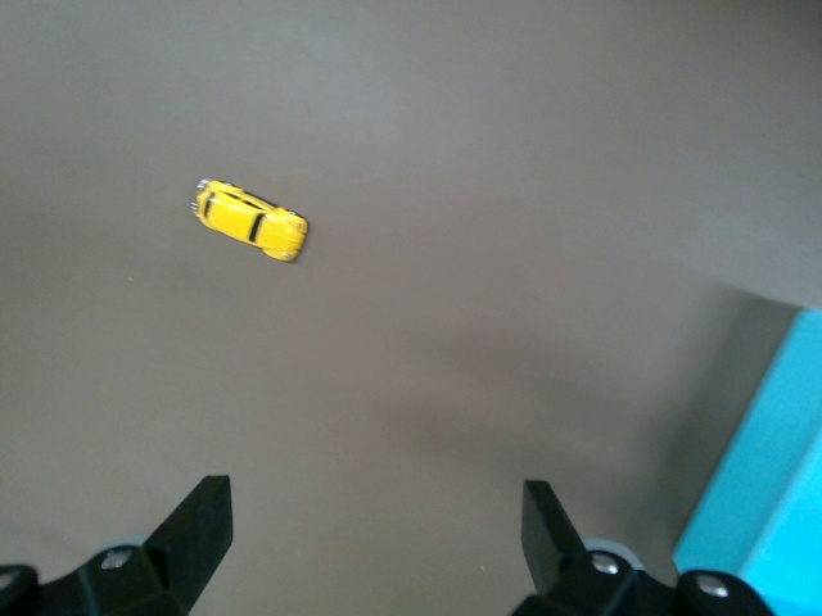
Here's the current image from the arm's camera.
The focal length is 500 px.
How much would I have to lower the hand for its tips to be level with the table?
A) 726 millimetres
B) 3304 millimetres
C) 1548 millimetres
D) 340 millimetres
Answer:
D) 340 millimetres
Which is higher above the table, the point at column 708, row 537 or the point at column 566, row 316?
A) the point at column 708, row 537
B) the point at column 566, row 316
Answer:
A) the point at column 708, row 537
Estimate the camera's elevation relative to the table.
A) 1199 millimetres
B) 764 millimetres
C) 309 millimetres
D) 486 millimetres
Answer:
D) 486 millimetres
